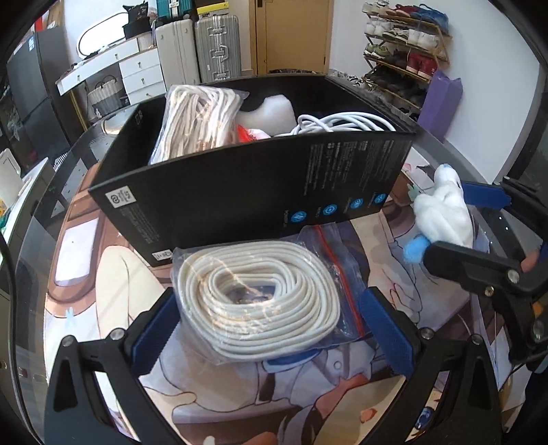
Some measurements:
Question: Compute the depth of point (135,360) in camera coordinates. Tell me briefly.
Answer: It's 52 millimeters away.

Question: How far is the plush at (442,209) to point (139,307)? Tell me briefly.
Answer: It's about 180 millimeters.

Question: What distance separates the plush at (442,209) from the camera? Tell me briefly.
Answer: Looks like 78 millimeters.

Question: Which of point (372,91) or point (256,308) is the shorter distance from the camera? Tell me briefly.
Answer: Point (256,308) is the nearer one.

